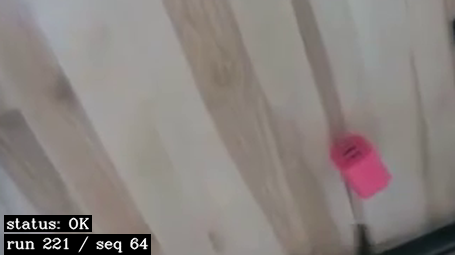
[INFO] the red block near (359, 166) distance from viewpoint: 37.8 centimetres
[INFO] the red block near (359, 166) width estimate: 3.4 centimetres
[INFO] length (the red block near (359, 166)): 5.5 centimetres
